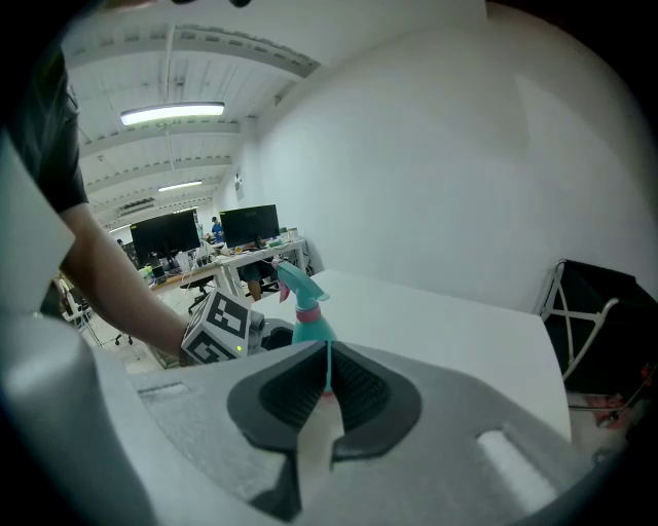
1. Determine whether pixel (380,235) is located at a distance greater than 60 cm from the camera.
Yes
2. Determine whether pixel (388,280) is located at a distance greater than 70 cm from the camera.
Yes
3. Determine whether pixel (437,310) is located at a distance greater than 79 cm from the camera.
No
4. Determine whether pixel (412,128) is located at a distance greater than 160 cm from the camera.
No
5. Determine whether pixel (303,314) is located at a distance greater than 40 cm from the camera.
No
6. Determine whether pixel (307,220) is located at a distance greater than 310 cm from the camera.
No
